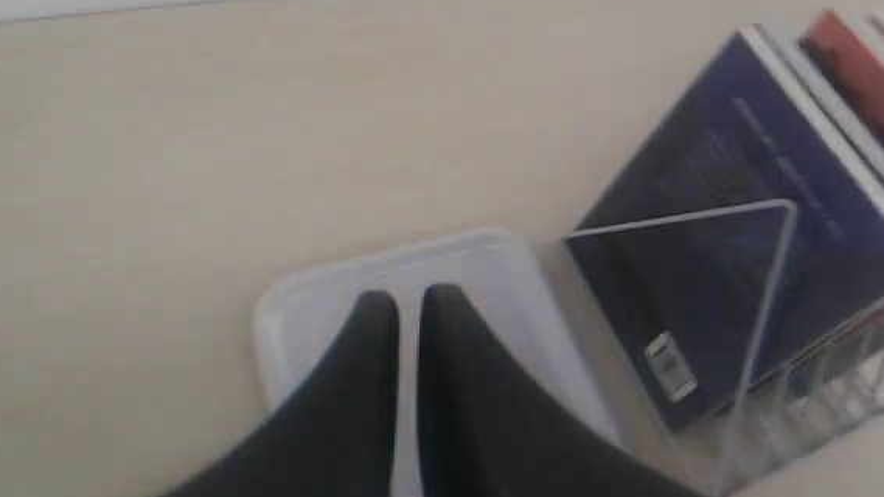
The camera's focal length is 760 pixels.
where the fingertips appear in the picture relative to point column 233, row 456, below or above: above
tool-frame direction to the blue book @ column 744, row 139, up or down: down
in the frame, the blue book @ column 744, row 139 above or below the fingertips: above
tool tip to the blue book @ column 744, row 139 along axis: 26.5 cm
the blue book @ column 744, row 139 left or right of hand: right
